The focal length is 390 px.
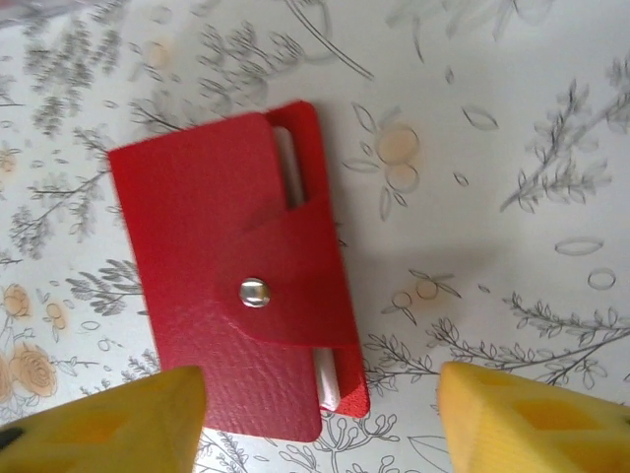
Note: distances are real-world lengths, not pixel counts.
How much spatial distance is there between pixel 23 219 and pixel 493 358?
207mm

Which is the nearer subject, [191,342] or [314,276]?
[314,276]

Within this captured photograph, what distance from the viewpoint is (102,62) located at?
0.147m

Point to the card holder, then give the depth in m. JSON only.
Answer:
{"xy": [197, 227], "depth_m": 0.127}

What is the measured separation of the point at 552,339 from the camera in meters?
0.113

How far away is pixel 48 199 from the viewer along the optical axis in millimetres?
170

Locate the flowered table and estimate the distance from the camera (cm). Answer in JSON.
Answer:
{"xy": [492, 148], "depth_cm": 10.9}

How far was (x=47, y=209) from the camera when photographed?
0.172 metres

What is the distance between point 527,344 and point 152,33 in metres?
0.164

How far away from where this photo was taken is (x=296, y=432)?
0.418 ft

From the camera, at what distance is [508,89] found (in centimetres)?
10.5

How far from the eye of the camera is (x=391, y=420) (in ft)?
0.447

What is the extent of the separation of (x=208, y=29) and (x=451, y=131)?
8.8 cm

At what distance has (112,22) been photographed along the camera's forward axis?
0.142 metres

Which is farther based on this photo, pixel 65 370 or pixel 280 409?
pixel 65 370

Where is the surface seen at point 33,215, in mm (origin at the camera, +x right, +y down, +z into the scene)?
(-131, -10, 176)

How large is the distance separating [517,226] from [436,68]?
0.051m

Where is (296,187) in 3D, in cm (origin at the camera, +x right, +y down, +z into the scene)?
(-0.7, -1.5, 11.9)

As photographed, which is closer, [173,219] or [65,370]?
[173,219]
